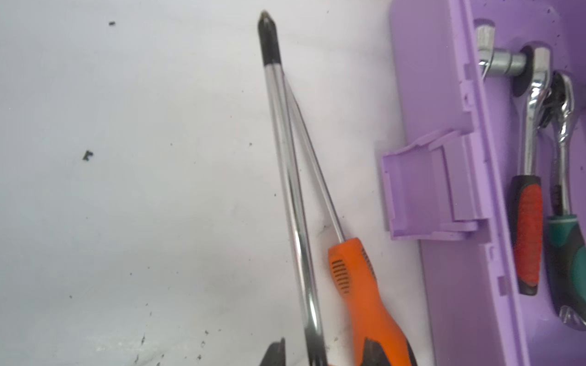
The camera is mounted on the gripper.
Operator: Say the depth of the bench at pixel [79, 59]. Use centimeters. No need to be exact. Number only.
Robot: 18
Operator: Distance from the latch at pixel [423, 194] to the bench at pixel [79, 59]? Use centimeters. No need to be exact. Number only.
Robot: 19
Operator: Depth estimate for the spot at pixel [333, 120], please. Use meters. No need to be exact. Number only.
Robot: 0.19
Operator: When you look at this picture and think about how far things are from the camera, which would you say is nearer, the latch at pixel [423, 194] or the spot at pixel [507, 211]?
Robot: latch at pixel [423, 194]
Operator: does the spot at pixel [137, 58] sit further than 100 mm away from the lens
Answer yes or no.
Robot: yes
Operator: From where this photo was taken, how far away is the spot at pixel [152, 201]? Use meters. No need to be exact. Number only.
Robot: 0.17
